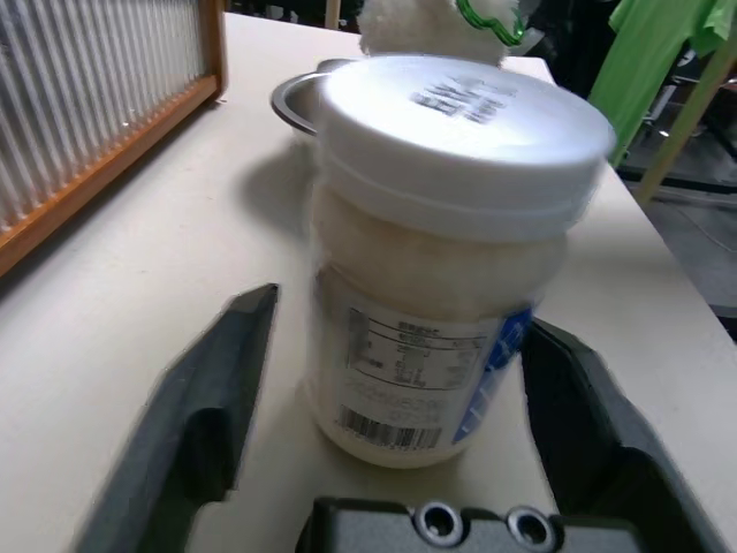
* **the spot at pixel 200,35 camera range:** 30 cm
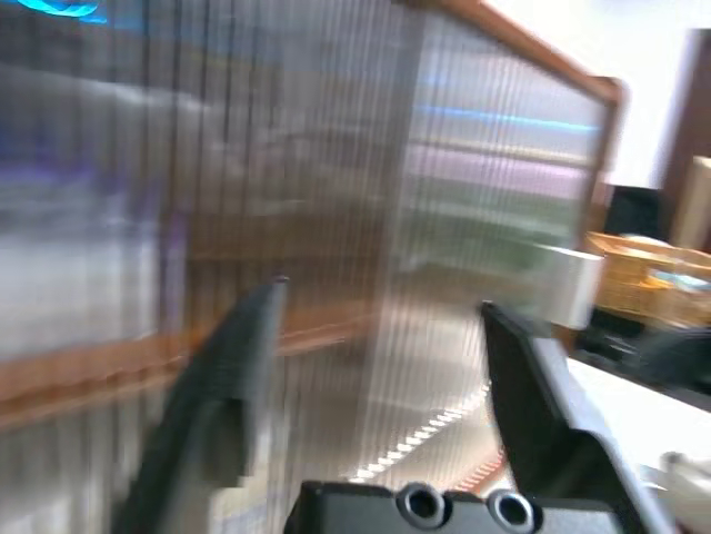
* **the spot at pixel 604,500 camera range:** 7 cm
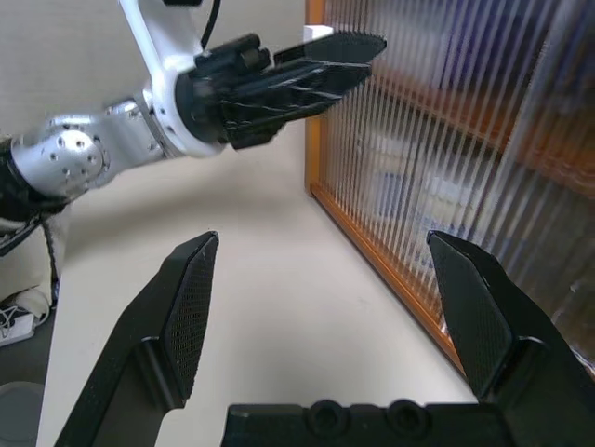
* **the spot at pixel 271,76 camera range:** 19 cm
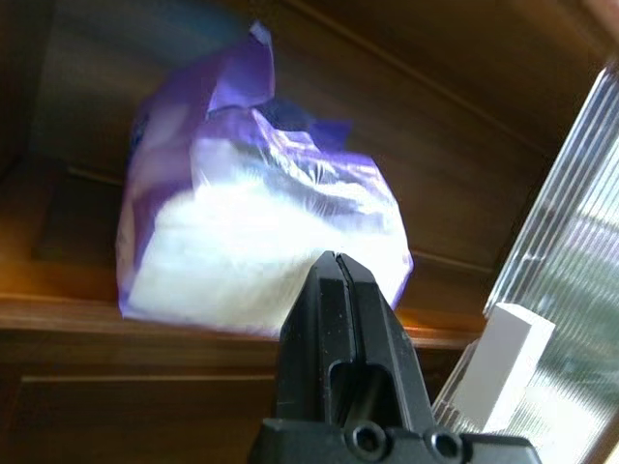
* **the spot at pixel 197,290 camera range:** 10 cm
